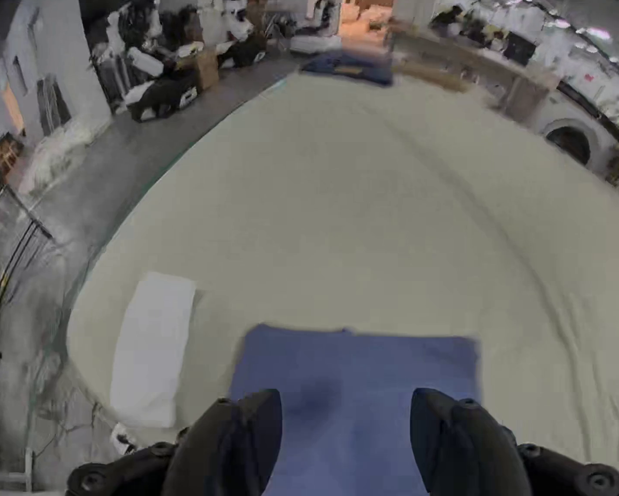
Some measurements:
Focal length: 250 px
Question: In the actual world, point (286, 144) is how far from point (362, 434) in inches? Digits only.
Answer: 17.3

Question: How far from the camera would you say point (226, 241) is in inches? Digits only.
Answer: 12.2

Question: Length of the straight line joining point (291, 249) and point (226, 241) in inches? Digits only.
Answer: 3.4

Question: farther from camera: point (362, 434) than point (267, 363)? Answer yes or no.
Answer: No.

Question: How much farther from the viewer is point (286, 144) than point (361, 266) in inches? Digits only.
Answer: 5.5

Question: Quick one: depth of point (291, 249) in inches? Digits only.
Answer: 11.8

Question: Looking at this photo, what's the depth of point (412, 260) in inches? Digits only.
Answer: 11.2

